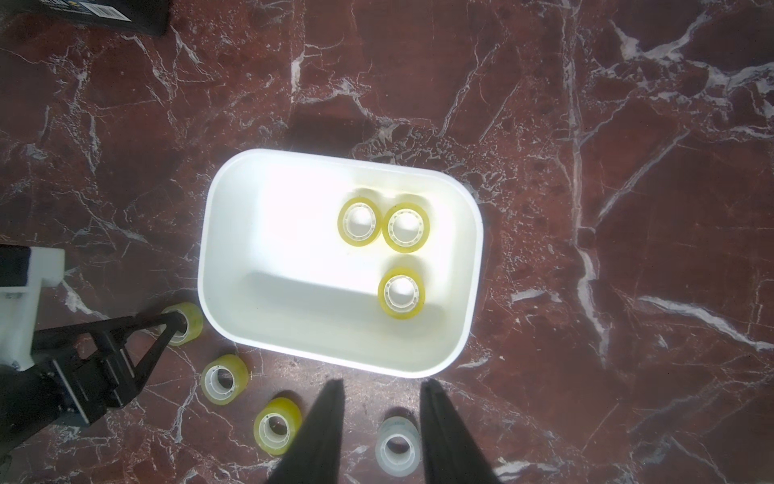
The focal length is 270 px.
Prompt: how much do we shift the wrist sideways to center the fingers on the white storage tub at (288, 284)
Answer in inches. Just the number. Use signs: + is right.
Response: -4.1

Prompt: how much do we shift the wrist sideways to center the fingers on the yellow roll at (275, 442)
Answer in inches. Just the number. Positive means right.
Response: -4.6

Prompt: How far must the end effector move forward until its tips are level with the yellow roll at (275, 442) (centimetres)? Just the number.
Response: 10.9

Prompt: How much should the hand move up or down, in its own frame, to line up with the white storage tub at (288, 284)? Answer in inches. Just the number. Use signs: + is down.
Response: 3.6

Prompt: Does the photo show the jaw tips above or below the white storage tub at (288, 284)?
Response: below

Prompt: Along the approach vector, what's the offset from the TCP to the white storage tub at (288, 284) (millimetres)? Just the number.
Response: 187

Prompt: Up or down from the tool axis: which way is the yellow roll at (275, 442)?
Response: down

